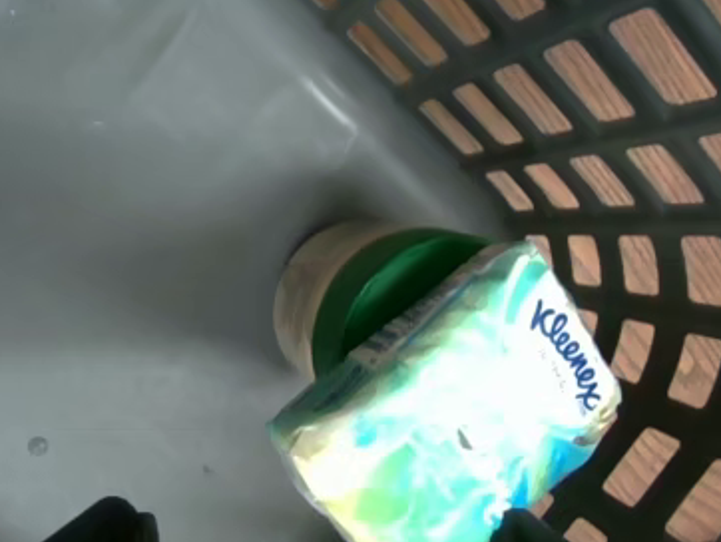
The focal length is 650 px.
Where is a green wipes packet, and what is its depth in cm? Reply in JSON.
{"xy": [461, 413], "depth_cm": 14.3}
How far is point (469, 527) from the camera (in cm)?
14.6
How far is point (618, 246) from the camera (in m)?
0.203
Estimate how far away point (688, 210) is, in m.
0.171
